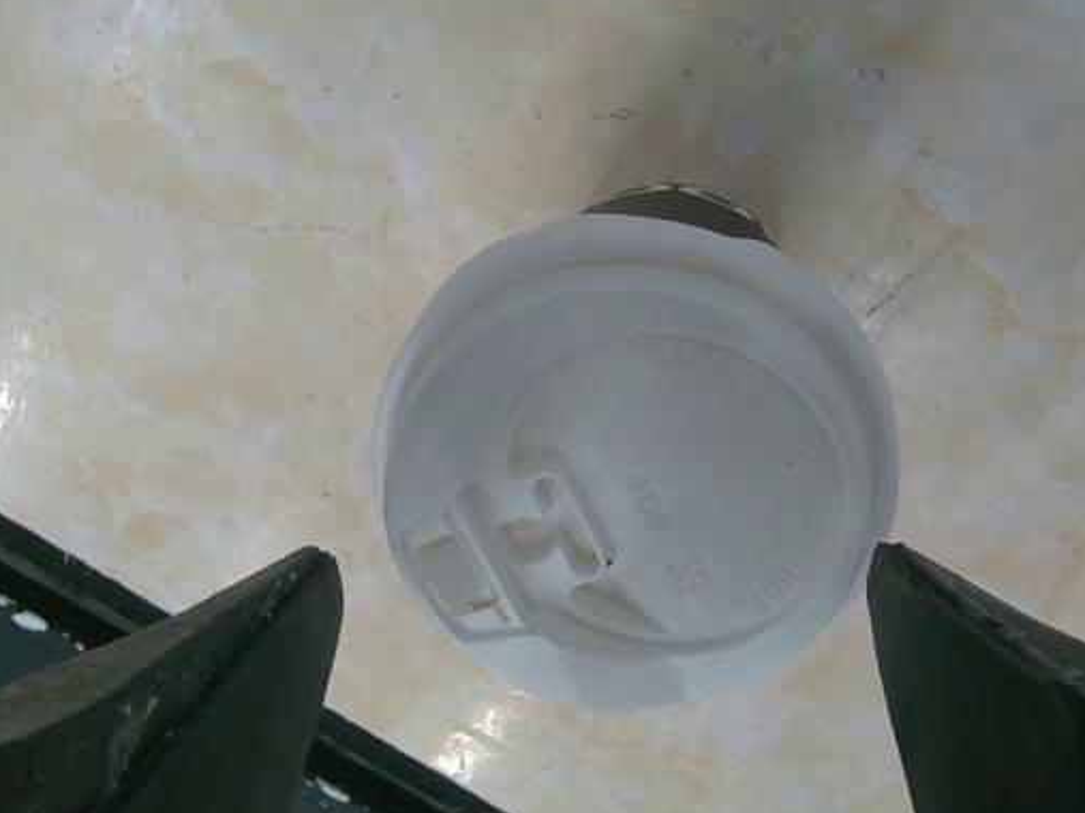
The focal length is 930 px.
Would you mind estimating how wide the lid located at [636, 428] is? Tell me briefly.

Maybe 8.3 cm.

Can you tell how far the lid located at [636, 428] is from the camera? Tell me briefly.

14.1 cm from the camera.

